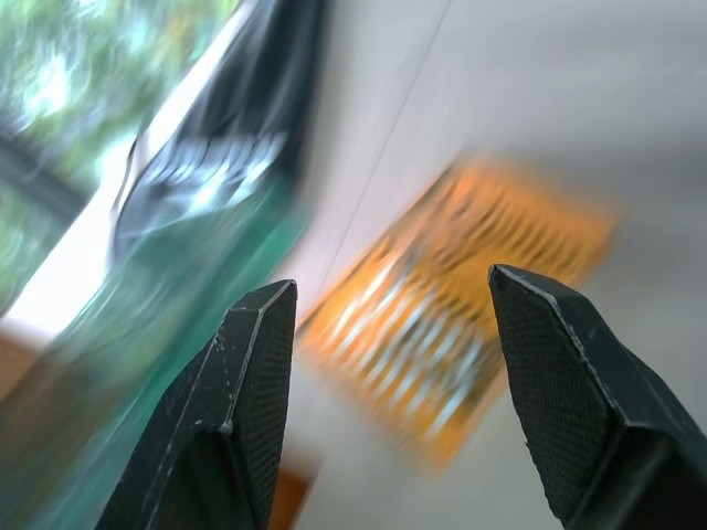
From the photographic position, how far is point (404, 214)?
37.2 cm

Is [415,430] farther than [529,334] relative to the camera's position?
Yes

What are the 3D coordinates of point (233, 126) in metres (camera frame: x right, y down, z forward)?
(-0.132, -0.154, 0.476)

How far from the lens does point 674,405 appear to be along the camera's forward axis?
0.060 m

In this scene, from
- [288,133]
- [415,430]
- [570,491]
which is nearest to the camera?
[570,491]

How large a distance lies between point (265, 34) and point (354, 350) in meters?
0.428

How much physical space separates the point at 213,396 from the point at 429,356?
270 millimetres

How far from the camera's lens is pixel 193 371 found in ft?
0.223

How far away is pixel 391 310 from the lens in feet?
1.108

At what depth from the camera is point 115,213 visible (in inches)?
19.46

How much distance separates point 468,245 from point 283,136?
230 millimetres

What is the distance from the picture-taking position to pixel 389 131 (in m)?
0.449

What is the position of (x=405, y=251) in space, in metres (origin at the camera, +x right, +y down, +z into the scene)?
(0.042, -0.013, 0.355)

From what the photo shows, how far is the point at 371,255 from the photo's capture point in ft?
1.187

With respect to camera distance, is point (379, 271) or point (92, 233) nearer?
point (379, 271)

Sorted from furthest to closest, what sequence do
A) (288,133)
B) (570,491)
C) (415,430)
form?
1. (288,133)
2. (415,430)
3. (570,491)

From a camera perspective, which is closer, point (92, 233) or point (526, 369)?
point (526, 369)

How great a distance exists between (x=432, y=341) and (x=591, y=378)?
0.261 m

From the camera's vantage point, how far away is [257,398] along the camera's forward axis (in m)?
0.070

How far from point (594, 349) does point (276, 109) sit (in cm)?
46.4

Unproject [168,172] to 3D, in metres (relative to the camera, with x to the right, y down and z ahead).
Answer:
(-0.200, -0.101, 0.467)

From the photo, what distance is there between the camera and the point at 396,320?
1.097 ft
